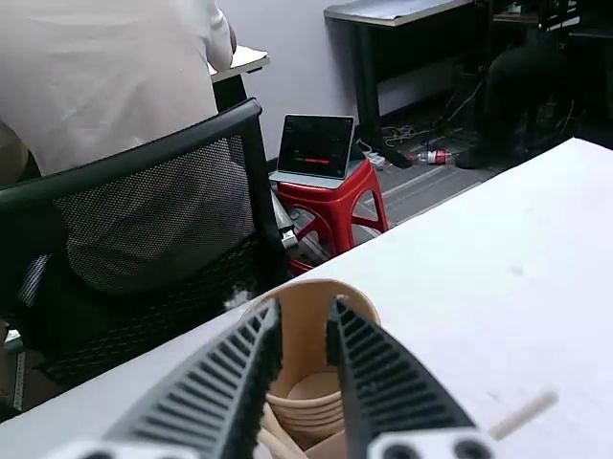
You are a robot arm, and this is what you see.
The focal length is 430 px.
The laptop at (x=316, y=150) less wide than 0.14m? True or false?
false

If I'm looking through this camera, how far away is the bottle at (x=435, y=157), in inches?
78.8in

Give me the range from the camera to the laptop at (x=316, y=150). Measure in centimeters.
121.2cm

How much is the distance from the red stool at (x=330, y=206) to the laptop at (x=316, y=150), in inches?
6.8in

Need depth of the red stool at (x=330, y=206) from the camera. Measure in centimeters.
115.3cm

